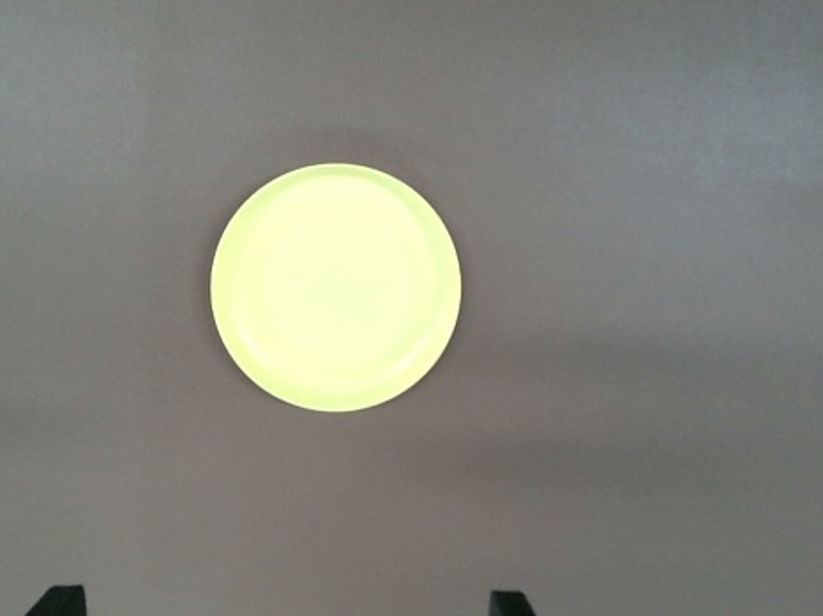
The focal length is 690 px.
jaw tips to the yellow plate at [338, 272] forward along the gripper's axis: 36 cm
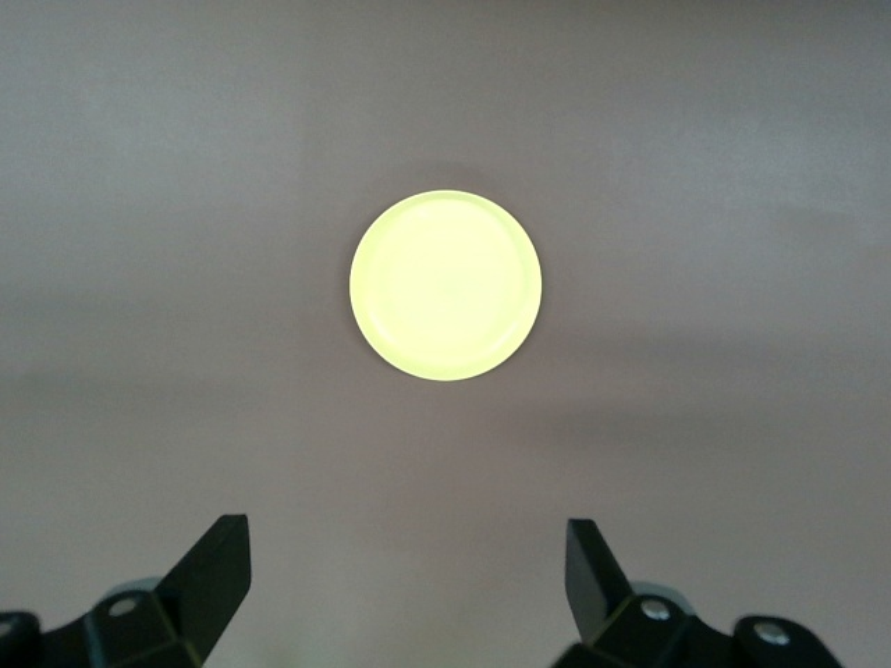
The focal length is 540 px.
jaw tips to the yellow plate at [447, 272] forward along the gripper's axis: 38 cm
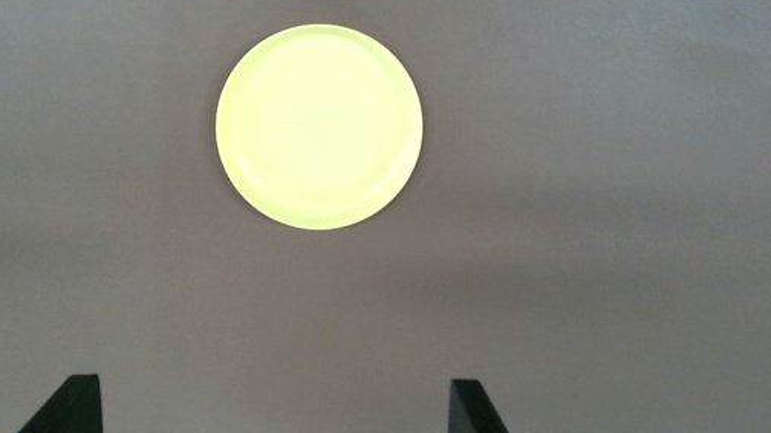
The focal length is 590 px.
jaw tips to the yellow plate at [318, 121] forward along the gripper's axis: 39 cm
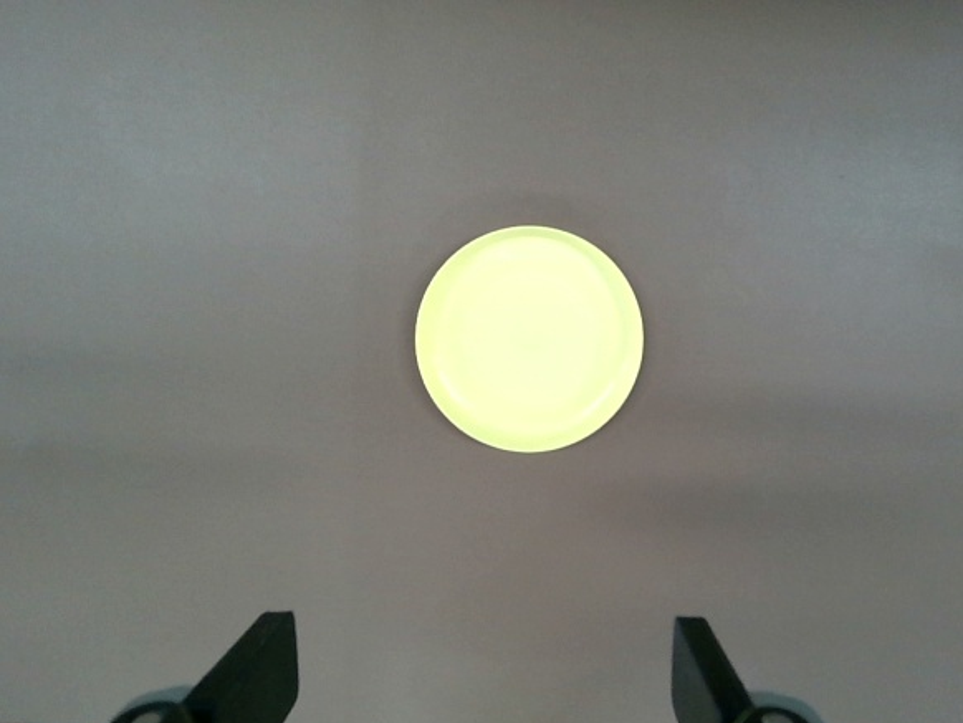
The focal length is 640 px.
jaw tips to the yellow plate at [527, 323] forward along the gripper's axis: 38 cm
